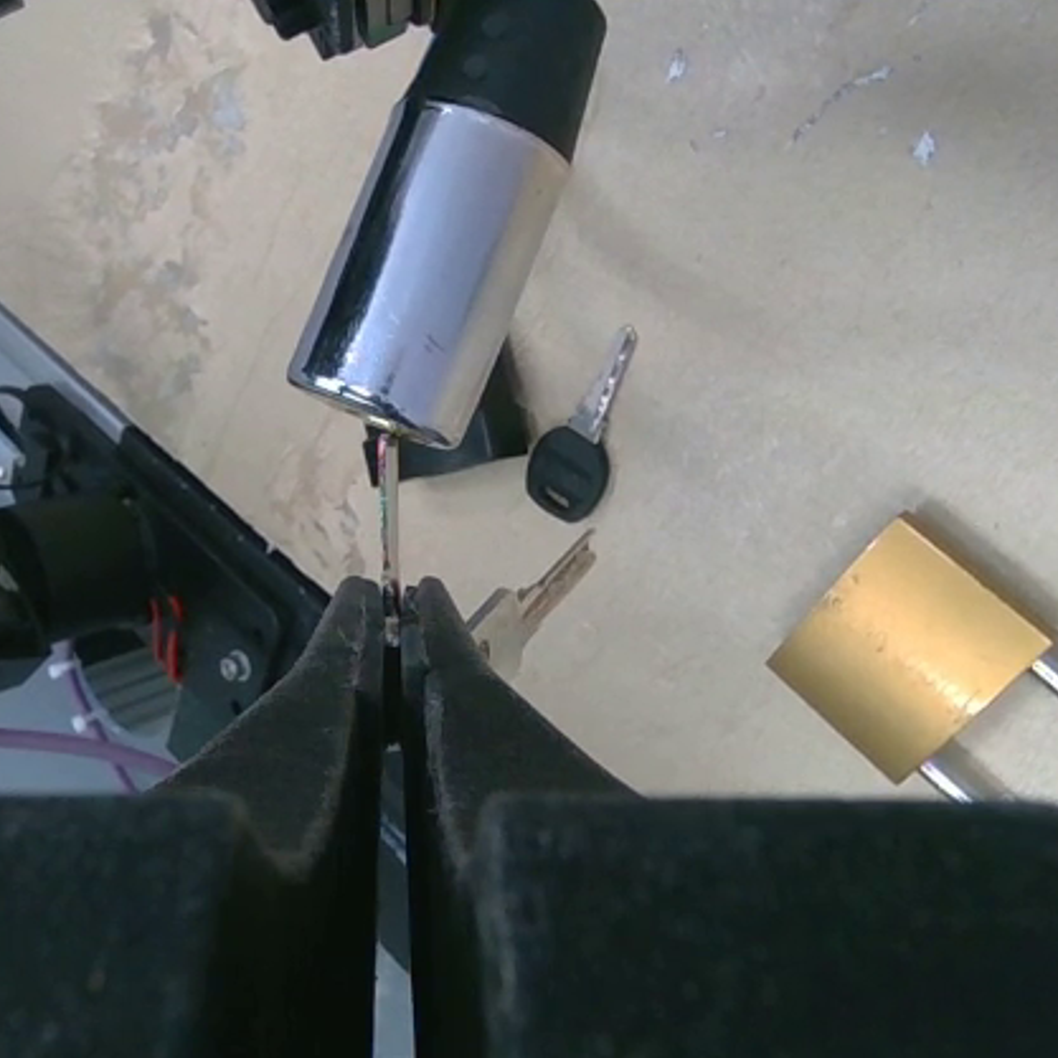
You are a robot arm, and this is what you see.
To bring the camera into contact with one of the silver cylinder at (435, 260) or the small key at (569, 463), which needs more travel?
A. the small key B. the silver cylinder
A
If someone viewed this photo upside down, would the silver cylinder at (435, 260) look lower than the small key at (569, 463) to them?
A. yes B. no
A
